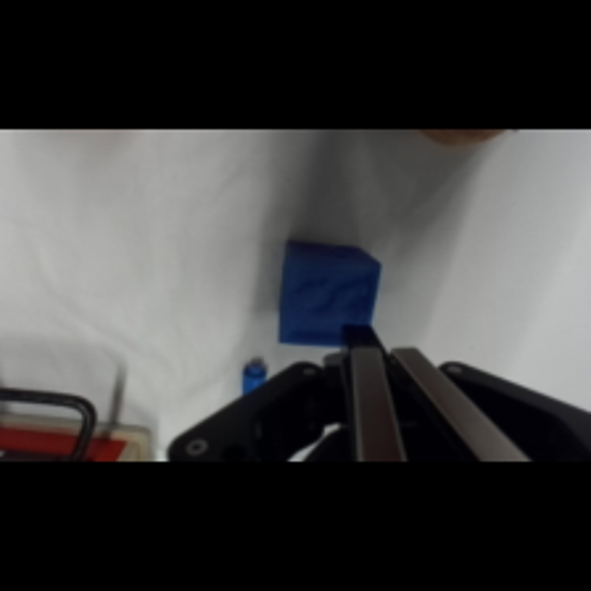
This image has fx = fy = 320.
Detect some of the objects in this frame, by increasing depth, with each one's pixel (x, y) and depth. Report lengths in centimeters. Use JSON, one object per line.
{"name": "blue cube", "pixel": [325, 288], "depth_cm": 18.2}
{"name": "black metal handle", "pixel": [11, 397], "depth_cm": 19.9}
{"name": "small blue bottle", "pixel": [254, 375], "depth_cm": 23.8}

